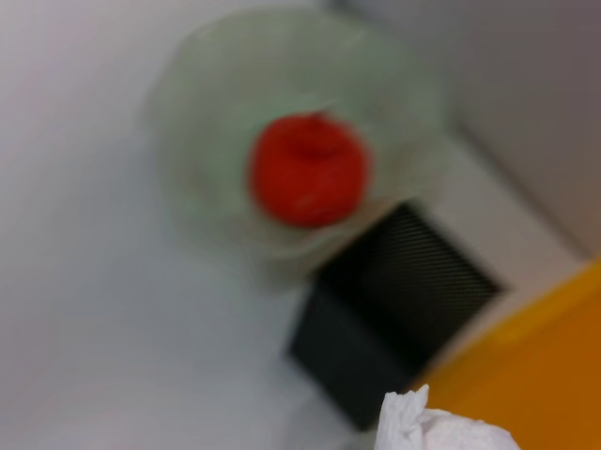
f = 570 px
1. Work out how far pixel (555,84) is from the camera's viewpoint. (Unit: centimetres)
39.7 cm.
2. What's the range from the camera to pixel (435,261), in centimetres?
30.6 cm.
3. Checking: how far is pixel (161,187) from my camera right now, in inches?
16.4 in.
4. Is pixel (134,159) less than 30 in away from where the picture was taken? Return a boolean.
True
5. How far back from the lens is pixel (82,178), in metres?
0.410 m.
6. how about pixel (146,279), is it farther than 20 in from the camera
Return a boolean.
False
